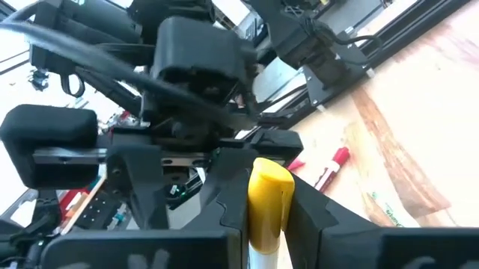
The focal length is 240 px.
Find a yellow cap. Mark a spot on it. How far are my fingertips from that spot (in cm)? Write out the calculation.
Where the fingertips would meet: at (263, 177), depth ≈ 10.9 cm
Yellow cap: at (272, 180), depth ≈ 7.7 cm
Ahead = object depth − fingertip depth = 7.7 − 10.9 = -3.2 cm
Right of the fingertips ≈ 0.0 cm
Down from the fingertips ≈ -0.4 cm
Distance = √(ahead² + right² + down²) = √((-3.2)² + 0.0² + (-0.4)²) = 3.2 cm
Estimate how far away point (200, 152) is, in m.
0.186
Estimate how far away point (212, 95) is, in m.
0.150
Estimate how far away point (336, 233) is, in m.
0.055
